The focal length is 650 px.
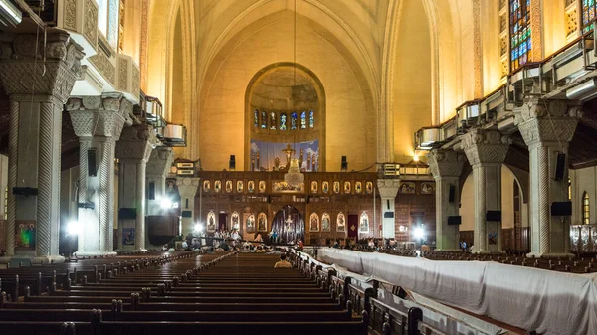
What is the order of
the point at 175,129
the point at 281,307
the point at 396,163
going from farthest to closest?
the point at 396,163, the point at 175,129, the point at 281,307

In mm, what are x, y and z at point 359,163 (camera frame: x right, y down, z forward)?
(4316, -281, 45500)

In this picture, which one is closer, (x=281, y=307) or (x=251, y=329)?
(x=251, y=329)

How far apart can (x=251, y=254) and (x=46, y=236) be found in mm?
11699

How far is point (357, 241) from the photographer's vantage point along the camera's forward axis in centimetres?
4150

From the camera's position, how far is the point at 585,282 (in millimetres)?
7191

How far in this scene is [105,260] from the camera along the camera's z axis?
1628 centimetres

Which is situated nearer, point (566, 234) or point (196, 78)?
point (566, 234)

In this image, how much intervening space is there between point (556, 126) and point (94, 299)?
1606cm

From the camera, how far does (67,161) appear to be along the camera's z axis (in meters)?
29.0

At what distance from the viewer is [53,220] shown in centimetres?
1473

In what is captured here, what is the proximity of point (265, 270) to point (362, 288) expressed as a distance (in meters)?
4.78

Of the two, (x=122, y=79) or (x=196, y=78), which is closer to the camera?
(x=122, y=79)

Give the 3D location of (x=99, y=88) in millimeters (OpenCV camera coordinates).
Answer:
(-5847, -2315, 19000)

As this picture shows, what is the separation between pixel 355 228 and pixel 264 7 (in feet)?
54.6

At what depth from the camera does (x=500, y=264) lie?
981cm

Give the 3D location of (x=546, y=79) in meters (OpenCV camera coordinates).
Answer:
(7.23, -2.58, 18.78)

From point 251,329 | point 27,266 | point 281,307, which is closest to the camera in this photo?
point 251,329

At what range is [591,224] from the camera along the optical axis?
26609 millimetres

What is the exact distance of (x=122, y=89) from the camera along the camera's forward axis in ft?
66.1

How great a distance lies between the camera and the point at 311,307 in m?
6.05

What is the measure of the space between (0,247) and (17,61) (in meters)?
12.7

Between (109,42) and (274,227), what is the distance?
26.8 metres
